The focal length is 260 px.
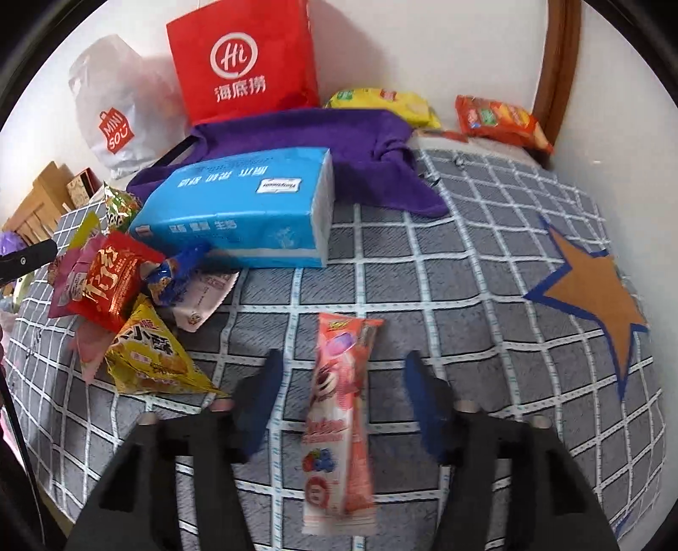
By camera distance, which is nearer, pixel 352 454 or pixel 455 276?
pixel 352 454

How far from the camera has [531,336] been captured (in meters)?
0.137

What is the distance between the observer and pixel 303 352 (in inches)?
5.79

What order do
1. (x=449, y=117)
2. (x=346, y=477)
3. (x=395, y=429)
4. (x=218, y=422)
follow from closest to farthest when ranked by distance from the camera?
(x=218, y=422), (x=346, y=477), (x=395, y=429), (x=449, y=117)

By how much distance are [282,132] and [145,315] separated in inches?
13.52

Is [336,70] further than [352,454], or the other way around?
[336,70]

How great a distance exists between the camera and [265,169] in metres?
0.160

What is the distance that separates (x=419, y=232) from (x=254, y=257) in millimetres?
128

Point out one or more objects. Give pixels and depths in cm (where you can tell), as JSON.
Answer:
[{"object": "red packet", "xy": [110, 283]}, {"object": "yellow triangular packet", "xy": [152, 356], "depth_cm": 9.8}, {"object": "long pink biscuit packet", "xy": [343, 416], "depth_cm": 10.6}]

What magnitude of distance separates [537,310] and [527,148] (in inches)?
15.95

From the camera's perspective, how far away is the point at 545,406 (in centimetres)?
10.7

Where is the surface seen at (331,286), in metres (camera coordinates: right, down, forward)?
(-0.009, -0.001, 0.173)

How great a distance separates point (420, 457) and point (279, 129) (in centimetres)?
43.2

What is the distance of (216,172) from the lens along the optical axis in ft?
0.548

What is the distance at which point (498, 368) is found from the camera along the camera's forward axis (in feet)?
0.413

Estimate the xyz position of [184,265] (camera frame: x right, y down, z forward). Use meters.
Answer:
(-0.102, -0.015, 0.145)

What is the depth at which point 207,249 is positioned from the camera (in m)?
0.161

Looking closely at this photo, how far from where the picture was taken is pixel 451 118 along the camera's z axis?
0.413 metres
